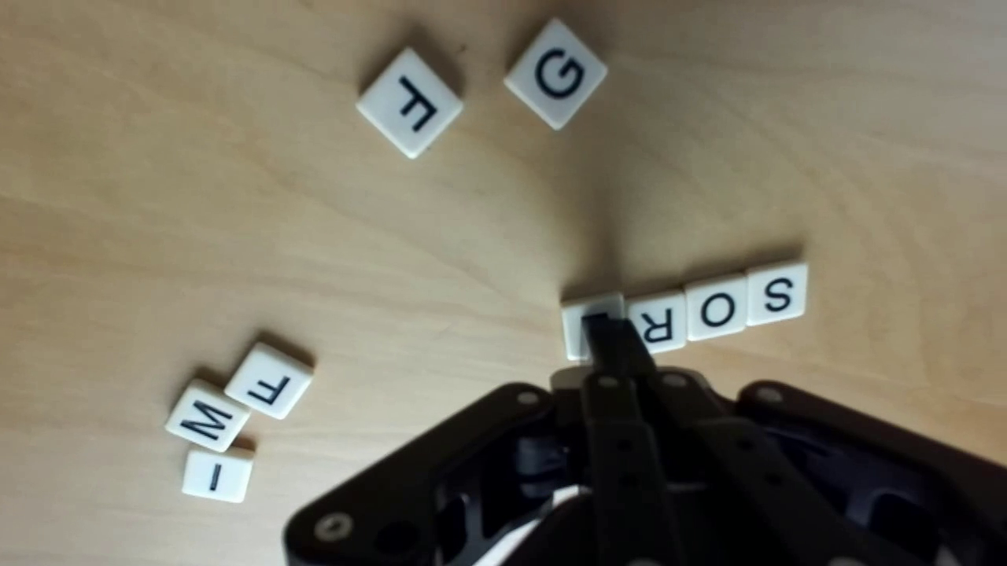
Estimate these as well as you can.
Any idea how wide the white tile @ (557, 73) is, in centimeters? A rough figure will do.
2 centimeters
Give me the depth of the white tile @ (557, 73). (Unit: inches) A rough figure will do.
5 inches
